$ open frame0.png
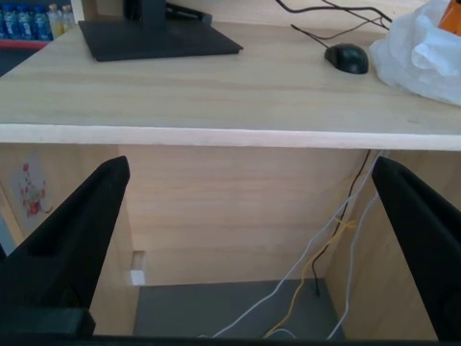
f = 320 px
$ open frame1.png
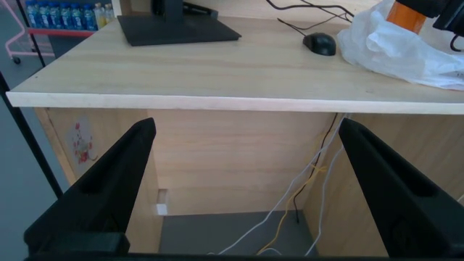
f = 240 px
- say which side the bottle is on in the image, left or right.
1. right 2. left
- 2.
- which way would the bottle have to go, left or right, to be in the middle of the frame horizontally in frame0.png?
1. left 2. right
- 2.
